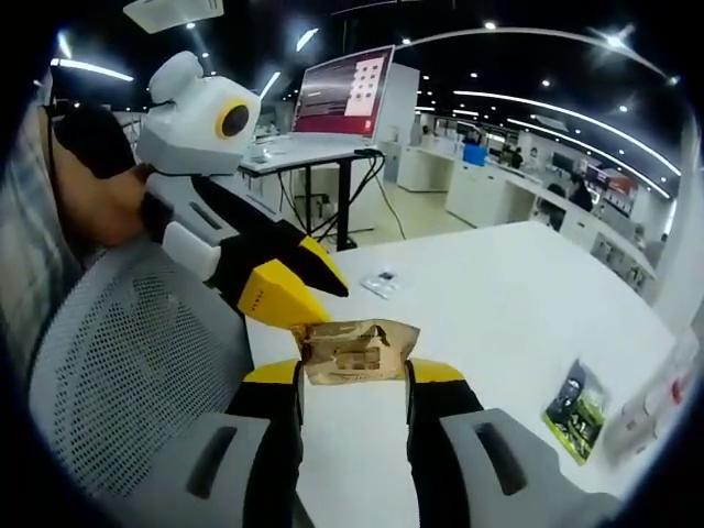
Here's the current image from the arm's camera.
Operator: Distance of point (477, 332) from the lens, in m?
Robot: 0.285 meters.
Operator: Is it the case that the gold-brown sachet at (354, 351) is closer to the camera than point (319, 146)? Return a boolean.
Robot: True
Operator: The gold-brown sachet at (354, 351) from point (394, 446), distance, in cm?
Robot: 14.7 centimeters.
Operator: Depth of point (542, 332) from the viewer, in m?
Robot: 0.276 meters.
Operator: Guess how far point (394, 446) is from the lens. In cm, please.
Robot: 16.1 centimeters.
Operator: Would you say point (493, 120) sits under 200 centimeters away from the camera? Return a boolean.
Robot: False
